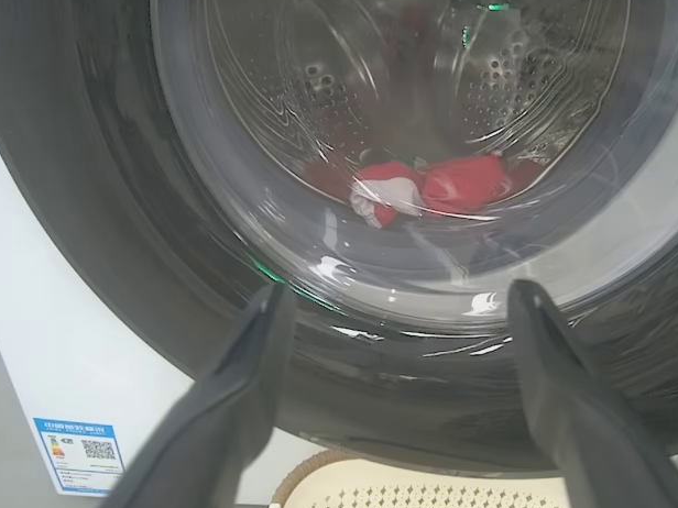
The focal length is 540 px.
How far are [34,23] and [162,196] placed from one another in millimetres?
109

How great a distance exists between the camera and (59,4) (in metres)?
0.283

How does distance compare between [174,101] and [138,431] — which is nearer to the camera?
[174,101]

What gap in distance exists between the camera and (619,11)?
31.0 cm

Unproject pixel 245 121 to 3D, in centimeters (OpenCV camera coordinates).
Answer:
(-6.2, -8.9, 37.2)

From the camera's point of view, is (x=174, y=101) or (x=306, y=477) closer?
(x=174, y=101)

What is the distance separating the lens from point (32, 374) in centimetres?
46.1

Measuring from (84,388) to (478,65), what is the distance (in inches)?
15.93

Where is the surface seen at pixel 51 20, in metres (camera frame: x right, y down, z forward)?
(-0.146, -0.120, 0.286)

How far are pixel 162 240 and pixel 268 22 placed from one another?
15.3cm

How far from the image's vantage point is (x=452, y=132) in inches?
15.70

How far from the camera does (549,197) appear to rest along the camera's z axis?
384 millimetres

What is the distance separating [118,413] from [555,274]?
0.381m

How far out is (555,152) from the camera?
14.89 inches

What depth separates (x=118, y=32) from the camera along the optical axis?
0.988ft

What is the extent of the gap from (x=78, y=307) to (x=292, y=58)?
9.42 inches

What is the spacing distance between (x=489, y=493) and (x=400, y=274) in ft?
0.825

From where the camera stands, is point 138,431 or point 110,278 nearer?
point 110,278

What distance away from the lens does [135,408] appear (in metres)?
0.476

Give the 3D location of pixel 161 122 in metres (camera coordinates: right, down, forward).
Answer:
(-0.104, -0.078, 0.330)

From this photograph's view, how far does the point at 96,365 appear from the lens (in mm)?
449
